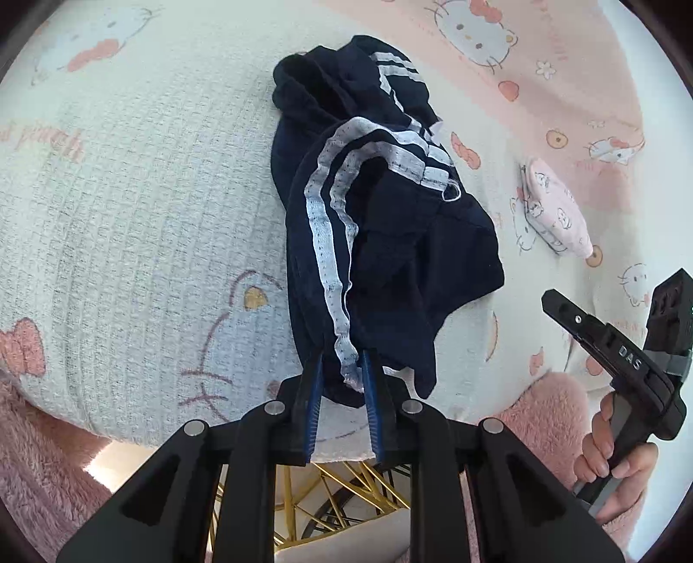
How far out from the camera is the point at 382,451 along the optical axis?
2.44 inches

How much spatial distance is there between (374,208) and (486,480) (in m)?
0.125

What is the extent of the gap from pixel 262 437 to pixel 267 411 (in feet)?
0.039

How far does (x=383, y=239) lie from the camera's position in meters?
0.141

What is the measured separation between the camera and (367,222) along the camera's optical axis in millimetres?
134

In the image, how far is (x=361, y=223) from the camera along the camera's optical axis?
0.443ft

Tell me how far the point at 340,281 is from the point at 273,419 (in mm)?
76

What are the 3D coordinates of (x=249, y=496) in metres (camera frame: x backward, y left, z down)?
(-0.042, 0.021, 0.045)

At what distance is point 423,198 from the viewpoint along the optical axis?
0.455 feet

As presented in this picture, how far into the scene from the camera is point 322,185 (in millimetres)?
127

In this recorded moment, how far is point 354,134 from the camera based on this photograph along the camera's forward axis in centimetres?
12.1

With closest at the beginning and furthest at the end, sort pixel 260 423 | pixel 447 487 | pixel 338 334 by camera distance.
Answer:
pixel 447 487
pixel 260 423
pixel 338 334

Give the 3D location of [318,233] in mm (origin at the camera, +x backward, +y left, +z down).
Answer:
(-125, 12, -26)

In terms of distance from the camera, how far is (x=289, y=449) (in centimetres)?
6.2

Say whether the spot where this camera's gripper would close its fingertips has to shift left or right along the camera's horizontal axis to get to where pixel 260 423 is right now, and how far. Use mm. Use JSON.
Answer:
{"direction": "left", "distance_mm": 24}

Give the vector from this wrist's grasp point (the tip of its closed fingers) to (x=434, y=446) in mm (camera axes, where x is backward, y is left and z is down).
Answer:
(72, -24, 7)

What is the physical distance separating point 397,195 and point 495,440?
12.0cm

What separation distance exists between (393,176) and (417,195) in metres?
0.018

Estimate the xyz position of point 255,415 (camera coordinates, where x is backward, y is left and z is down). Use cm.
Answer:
(-7.0, 2.6, 3.8)

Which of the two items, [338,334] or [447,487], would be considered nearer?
[447,487]

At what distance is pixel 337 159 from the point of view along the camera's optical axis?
0.125 metres

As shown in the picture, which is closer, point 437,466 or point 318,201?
point 437,466

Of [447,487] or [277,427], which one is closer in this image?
[447,487]

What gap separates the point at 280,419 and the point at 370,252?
0.315 ft

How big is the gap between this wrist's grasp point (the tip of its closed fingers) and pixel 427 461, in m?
0.080

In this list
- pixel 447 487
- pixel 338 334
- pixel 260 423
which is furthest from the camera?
pixel 338 334
